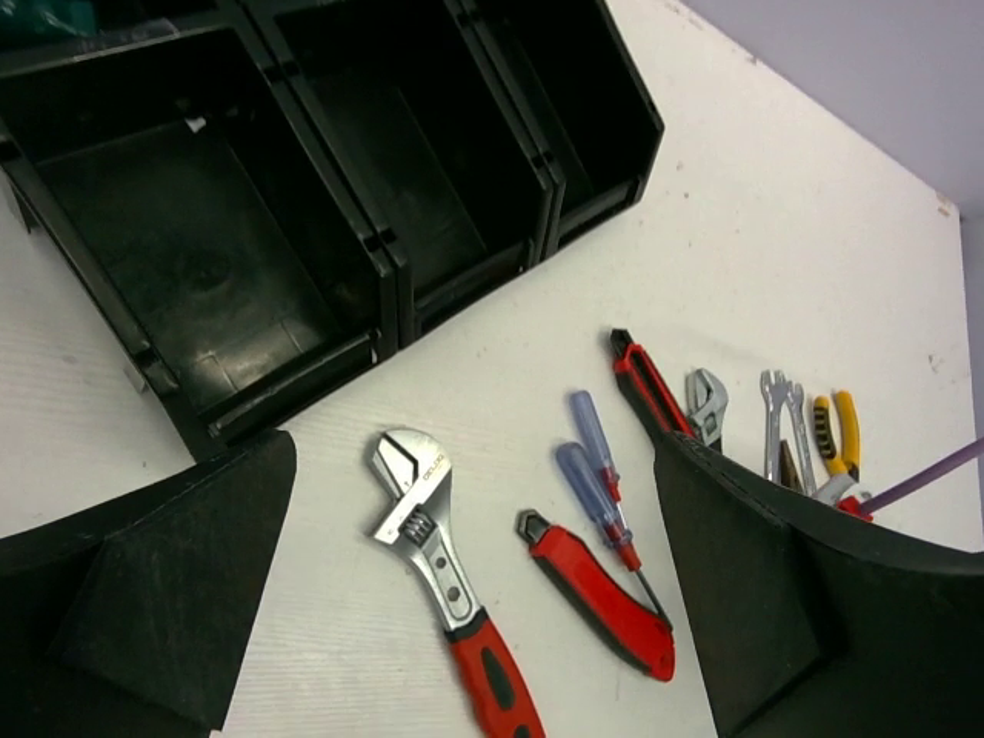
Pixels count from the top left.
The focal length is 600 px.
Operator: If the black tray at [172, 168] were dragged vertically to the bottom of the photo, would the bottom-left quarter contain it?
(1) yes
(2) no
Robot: 1
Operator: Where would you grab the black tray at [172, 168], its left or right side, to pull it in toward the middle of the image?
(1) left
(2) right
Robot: 2
